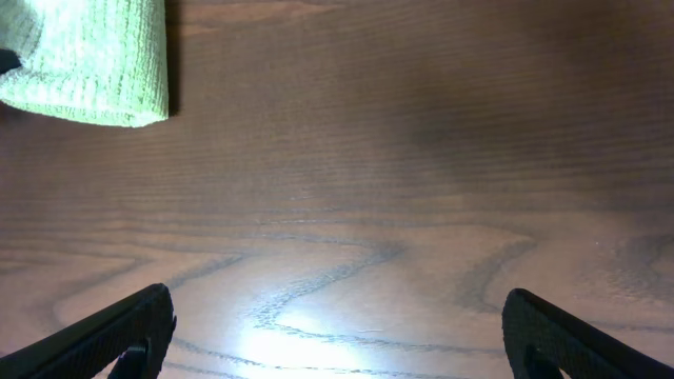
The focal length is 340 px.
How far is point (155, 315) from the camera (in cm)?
8.7
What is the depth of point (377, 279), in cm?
23.1
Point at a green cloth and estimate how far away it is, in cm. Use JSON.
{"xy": [87, 43], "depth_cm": 25.5}
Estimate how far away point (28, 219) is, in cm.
29.1
